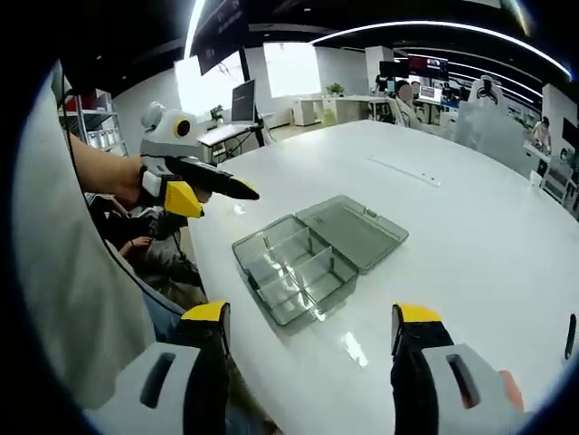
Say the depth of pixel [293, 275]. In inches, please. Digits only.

9

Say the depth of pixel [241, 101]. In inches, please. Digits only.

34

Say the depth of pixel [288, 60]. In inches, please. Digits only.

140

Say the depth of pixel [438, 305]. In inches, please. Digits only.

8

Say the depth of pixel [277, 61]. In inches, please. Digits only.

136

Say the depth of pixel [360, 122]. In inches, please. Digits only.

43

